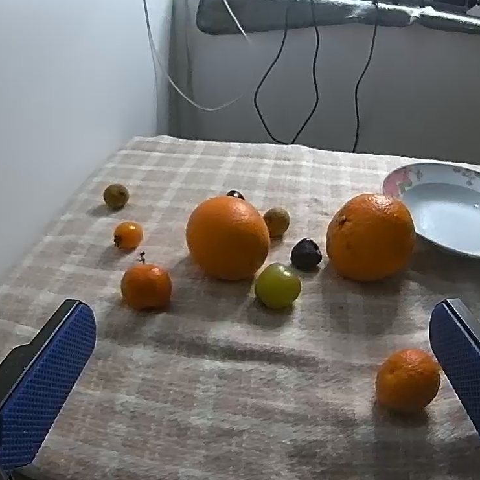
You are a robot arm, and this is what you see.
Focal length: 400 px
If the robot picked up the white floral plate located at x=464, y=210, it would carry it to the soft checked cloth located at x=226, y=412 by moving it to the left in the frame.
toward the white floral plate located at x=464, y=210, the camera-relative depth direction for the soft checked cloth located at x=226, y=412: farther
The side of the image the soft checked cloth located at x=226, y=412 must move toward to reach the large orange located at x=370, y=240 is the right.
The answer for where the white floral plate located at x=464, y=210 is vertically in the image relative to the soft checked cloth located at x=226, y=412 is up.
Sliding the soft checked cloth located at x=226, y=412 over to the large orange located at x=370, y=240 would move it in the image in this vertical direction: up.
